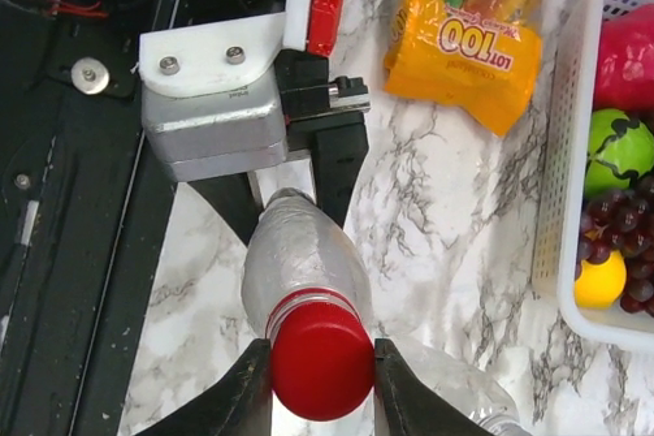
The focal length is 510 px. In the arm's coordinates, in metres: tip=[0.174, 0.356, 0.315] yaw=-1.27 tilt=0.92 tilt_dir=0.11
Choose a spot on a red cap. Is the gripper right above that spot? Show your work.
Red cap: pixel (321, 359)
Spot straight below the gripper: (325, 351)
Gap right in the picture ~ -0.003 m
Gap up in the picture ~ -0.001 m
Picture right, in the arm's axes = (cos(yaw), sin(yaw)) = (cos(-1.27), sin(-1.27)) = (0.296, -0.955)
Picture up, in the arm's axes = (-sin(yaw), cos(yaw)) = (0.955, 0.296)
Move = gap right * picture right + gap up * picture up = -0.003 * (0.296, -0.955) + (-0.001) * (0.955, 0.296) = (-0.002, 0.003) m
Target = tip + move = (0.174, 0.356) + (-0.002, 0.003) = (0.172, 0.359) m
Length of the move = sqrt((-0.002)**2 + 0.003**2) = 0.004 m
Lined up (within 0.02 m)? 0.004 < 0.02, so yes
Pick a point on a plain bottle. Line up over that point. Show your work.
Plain bottle: pixel (454, 383)
Spot straight below the gripper: (325, 351)
Gap right in the picture ~ 0.112 m
Gap up in the picture ~ -0.039 m
Picture right, in the arm's axes = (cos(yaw), sin(yaw)) = (cos(-1.27), sin(-1.27)) = (0.296, -0.955)
Picture up, in the arm's axes = (-sin(yaw), cos(yaw)) = (0.955, 0.296)
Move = gap right * picture right + gap up * picture up = 0.112 * (0.296, -0.955) + (-0.039) * (0.955, 0.296) = (-0.004, -0.119) m
Target = tip + move = (0.174, 0.356) + (-0.004, -0.119) = (0.170, 0.237) m
Length of the move = sqrt((-0.004)**2 + (-0.119)**2) = 0.119 m
Lined up to begin with (within 0.02 m)? 0.119 >= 0.02, so no
